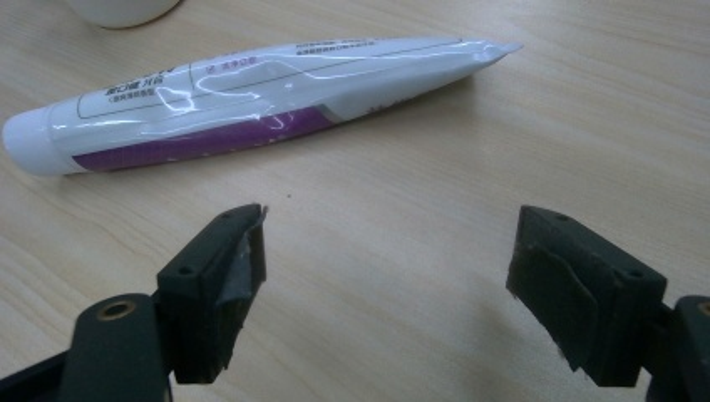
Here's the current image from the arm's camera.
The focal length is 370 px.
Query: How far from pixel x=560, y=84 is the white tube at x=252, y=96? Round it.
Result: 13 cm
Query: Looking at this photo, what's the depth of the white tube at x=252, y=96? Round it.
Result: 15 cm
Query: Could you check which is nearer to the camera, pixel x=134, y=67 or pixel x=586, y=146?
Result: pixel x=586, y=146
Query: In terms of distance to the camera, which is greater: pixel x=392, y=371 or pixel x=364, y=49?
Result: pixel x=364, y=49
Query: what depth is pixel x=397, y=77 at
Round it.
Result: 14 cm
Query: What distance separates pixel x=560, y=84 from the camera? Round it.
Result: 16 cm
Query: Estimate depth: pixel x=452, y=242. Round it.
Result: 13 cm
